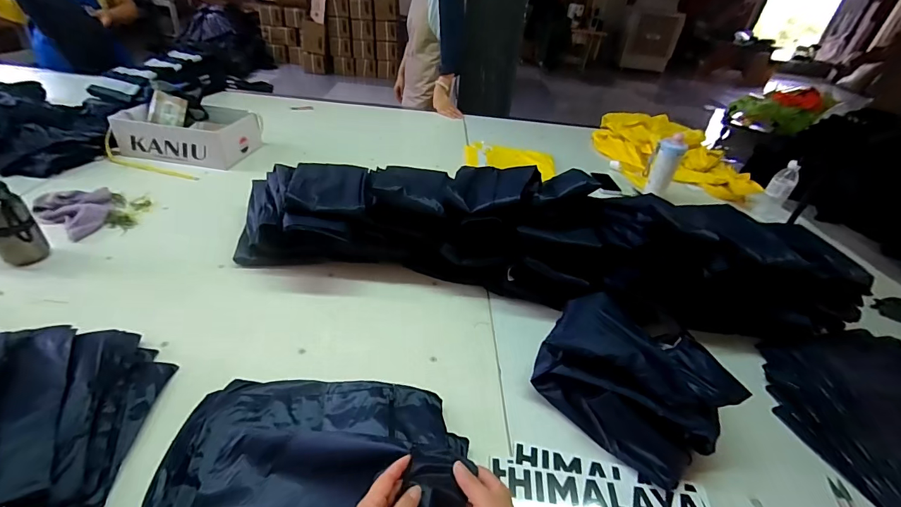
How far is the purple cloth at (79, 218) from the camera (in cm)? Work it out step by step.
Edges: (32, 211), (116, 203)
Physical size ≈ 20.6 cm
Size in the image = √((116 − 32)² + (211 − 203)²) = 84 px
Focal length ≈ 400 px
Distance from the camera = focal length × physical size / size in the image = 400 × 20.6 / 84 = 98.1 cm
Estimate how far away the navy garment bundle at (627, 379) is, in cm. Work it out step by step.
Edges: (557, 320), (715, 447)
Physical size ≈ 35.3 cm
Size in the image = √((715 − 557)² + (447 − 320)²) = 203 px
Distance from the camera = focal length × physical size / size in the image = 400 × 35.3 / 203 = 69.6 cm
